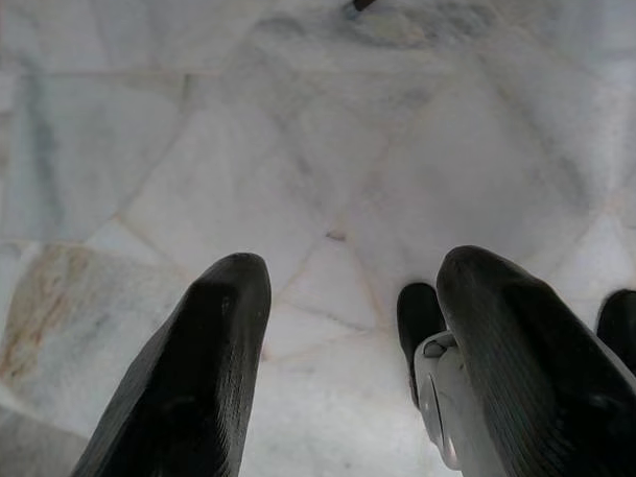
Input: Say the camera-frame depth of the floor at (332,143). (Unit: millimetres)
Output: 700
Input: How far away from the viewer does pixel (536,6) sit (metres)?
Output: 0.656
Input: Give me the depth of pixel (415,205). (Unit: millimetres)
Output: 669
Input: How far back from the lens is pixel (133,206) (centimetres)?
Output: 78.3
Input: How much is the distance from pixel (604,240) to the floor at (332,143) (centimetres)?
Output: 44.0
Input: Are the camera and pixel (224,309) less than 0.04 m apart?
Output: nope
